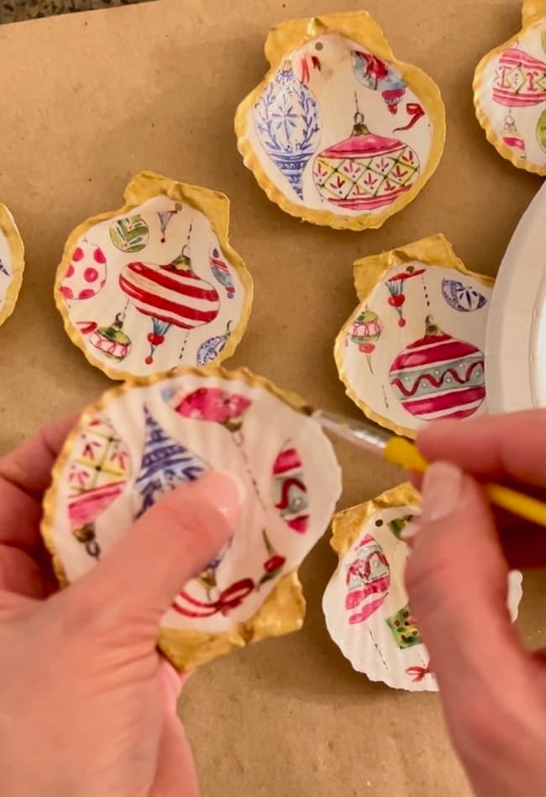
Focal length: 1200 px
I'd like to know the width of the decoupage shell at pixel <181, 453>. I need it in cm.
7.8 cm
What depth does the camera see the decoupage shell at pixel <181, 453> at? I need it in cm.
32.5 cm
